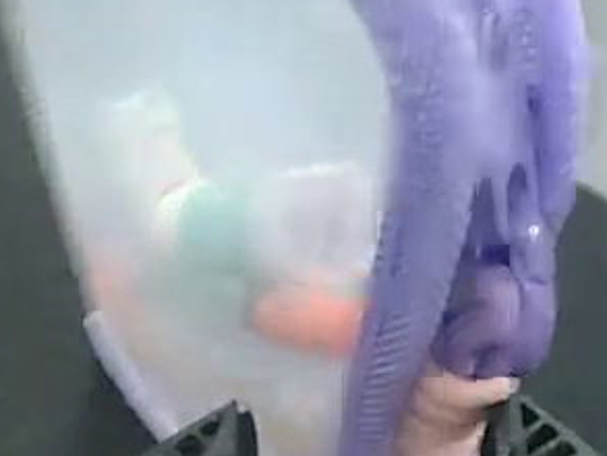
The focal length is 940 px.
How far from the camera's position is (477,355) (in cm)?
12.4

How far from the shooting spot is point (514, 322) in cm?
12.2

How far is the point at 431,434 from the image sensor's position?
13.4cm

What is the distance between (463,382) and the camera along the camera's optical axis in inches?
5.00

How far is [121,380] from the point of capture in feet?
0.90

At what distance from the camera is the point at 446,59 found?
107 millimetres

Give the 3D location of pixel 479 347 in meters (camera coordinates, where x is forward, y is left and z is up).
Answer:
(0.123, -0.023, -0.016)

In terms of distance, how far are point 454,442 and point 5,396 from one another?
0.18 meters

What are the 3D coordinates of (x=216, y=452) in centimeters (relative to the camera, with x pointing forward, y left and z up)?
(12.0, 1.1, -2.9)

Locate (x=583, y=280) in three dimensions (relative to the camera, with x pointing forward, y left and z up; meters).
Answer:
(0.359, -0.108, -0.020)

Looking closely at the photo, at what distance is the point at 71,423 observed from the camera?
0.892 feet

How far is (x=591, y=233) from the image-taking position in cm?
38.2

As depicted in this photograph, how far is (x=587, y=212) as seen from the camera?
0.39m
